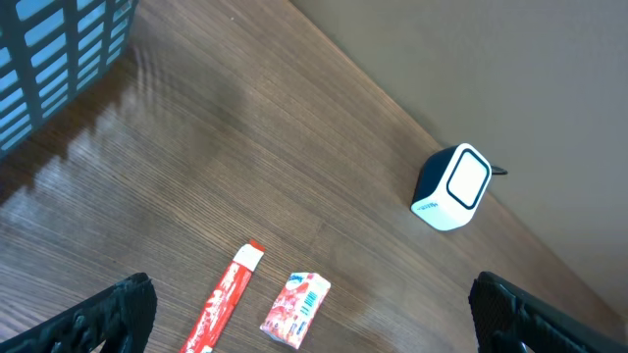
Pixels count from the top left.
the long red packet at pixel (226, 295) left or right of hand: left
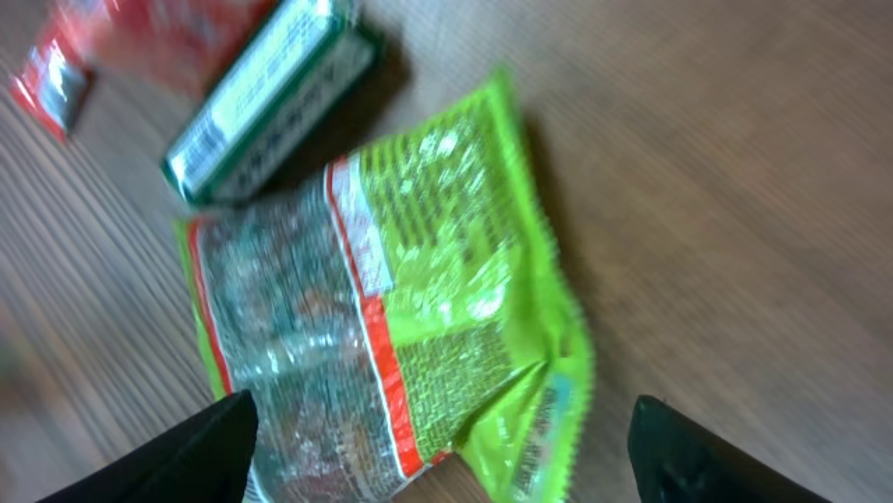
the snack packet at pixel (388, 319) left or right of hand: left
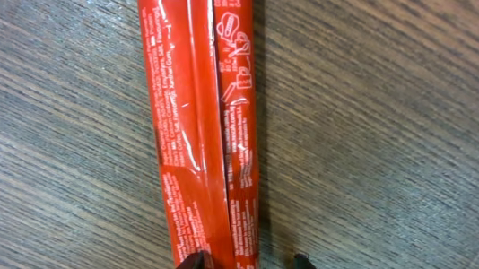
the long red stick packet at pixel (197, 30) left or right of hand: left
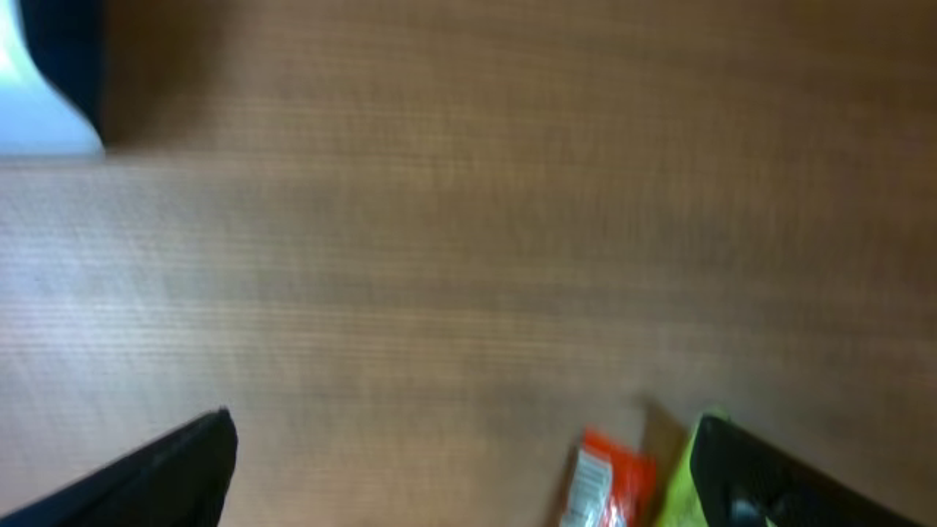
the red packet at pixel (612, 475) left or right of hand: right
